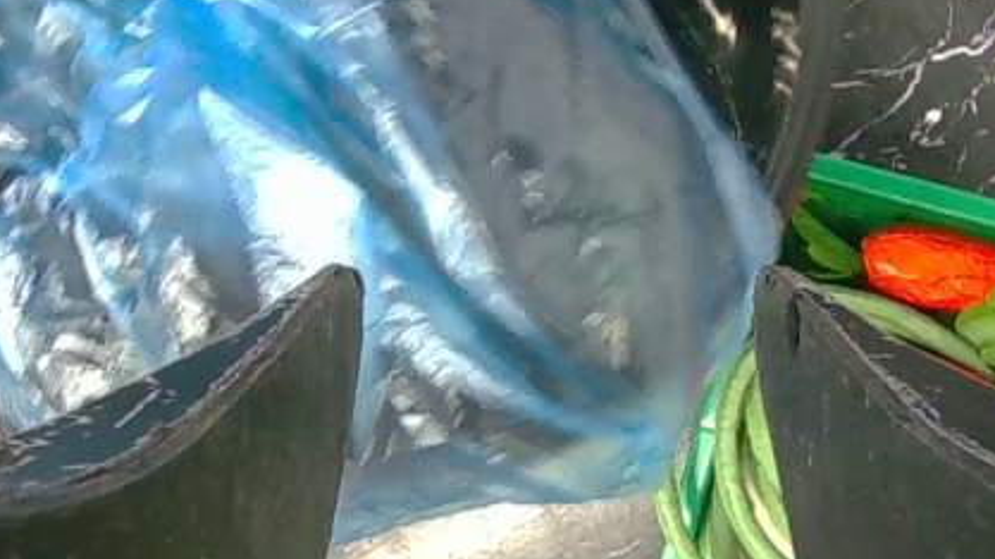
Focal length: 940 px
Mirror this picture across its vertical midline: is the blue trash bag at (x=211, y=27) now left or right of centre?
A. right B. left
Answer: A
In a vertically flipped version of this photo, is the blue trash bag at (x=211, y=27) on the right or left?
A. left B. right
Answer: A
